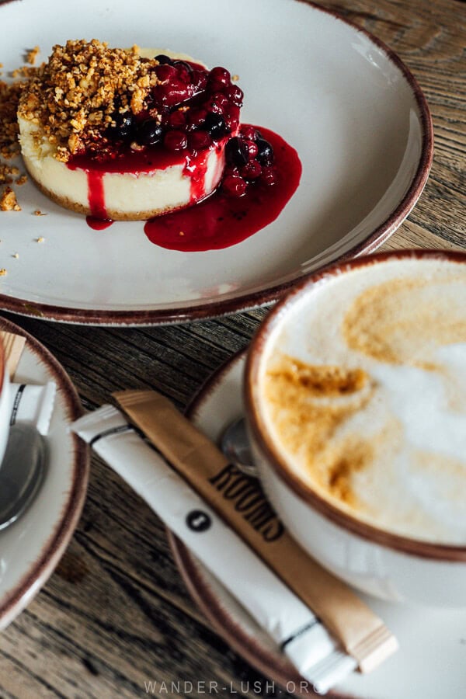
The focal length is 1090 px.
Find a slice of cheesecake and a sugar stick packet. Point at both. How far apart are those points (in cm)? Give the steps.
Slice of cheesecake: at (126, 130), depth ~ 42.7 cm
Sugar stick packet: at (218, 547), depth ~ 29.9 cm
Difference in the image plane ~ 14.6 cm
Depth difference = 42.7 - 29.9 = 12.8 cm
Straight-line distance = sqrt(difference in the image plane**2 + depth difference**2) = sqrt(14.6**2 + 12.8**2) = 19.4 cm
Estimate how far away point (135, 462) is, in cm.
31.7
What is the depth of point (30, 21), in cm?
50.5
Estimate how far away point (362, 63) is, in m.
0.48
